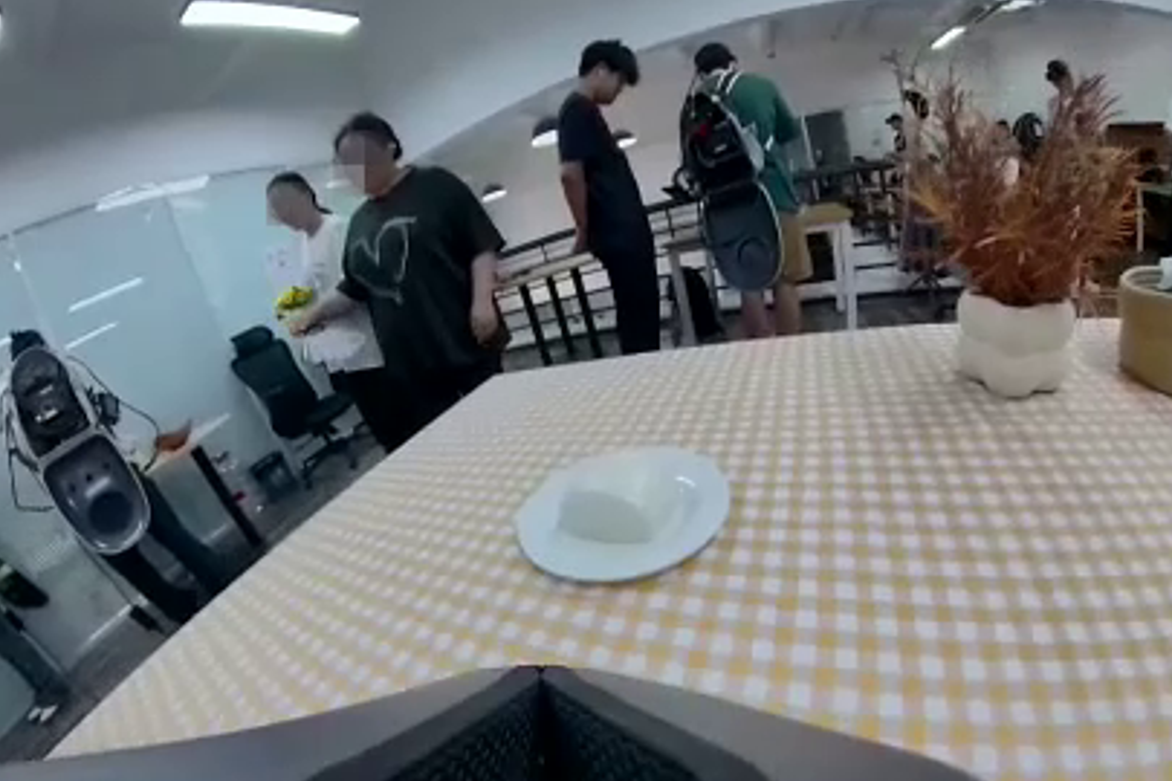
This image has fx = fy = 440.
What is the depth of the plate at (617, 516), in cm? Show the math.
True size ≈ 16.0 cm
Opposite edges: (519, 514), (727, 514)
Size in pixels = 727 - 519 = 208 px
Distance from the camera = focal length × true size / size in pixels = 440 × 16.0 / 208 = 33.8 cm
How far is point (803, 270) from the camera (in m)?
1.68
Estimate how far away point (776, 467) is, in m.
0.31
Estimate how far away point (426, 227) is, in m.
1.29
